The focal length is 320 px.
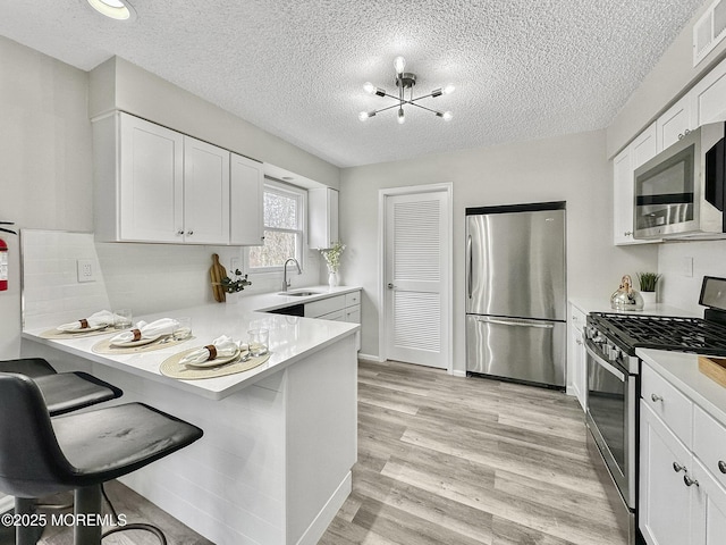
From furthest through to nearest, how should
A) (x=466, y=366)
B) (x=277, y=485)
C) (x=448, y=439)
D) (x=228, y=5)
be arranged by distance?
(x=466, y=366) → (x=448, y=439) → (x=228, y=5) → (x=277, y=485)

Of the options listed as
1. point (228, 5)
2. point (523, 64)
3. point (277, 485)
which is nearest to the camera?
point (277, 485)

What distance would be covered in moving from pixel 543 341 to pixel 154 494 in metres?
3.22

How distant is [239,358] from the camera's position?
1.21 meters

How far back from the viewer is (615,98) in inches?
91.3

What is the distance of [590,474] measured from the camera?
73.9 inches

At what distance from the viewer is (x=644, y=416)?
4.43ft

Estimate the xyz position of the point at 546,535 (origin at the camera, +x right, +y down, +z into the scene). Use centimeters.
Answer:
(85, 122, 147)

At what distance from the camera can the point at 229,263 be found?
2.93 meters

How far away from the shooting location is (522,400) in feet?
9.43

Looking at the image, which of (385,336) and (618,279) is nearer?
(618,279)

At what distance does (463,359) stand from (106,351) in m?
3.15

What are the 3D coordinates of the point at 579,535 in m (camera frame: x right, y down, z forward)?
(1.00, 1.22, 1.47)

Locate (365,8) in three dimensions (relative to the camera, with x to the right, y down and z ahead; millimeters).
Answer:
(13, -1237, 1484)

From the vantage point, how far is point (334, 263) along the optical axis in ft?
13.3

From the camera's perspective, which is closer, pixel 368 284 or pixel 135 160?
pixel 135 160

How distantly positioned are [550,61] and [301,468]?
100 inches

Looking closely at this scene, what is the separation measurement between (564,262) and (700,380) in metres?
2.18

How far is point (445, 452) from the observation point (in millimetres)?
2109

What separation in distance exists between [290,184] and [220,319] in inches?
86.0

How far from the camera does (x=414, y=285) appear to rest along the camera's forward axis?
3.81 meters

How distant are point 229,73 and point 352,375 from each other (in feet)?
6.66

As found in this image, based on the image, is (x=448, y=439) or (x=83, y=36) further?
(x=448, y=439)
